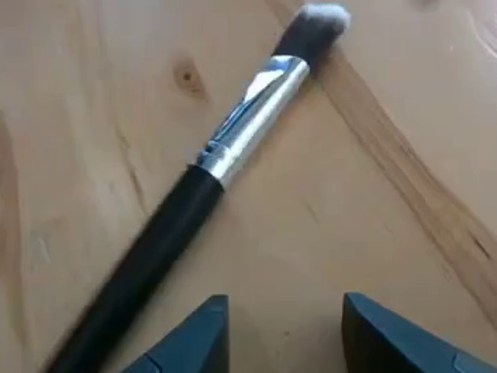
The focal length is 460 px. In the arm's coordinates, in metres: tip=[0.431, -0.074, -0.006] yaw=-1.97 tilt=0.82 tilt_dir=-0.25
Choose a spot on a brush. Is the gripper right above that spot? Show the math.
Brush: at (320, 23)
Where the gripper would land: (296, 321)
Error right in the image ~ 0.012 m
Error up in the image ~ 0.096 m
Image right, in the arm's axes = (cos(yaw), sin(yaw)) = (cos(-1.97), sin(-1.97)) = (-0.389, -0.921)
Image up, in the arm's axes = (-sin(yaw), cos(yaw)) = (0.921, -0.389)
Move = error right * image right + error up * image up = 0.012 * (-0.389, -0.921) + 0.096 * (0.921, -0.389) = (0.084, -0.048) m
Goal = tip + move = (0.431, -0.074) + (0.084, -0.048) = (0.515, -0.122) m
Distance to move = sqrt(0.084**2 + (-0.048)**2) = 0.097 m
Lined up (within 0.02 m)? 0.097 >= 0.02, so no
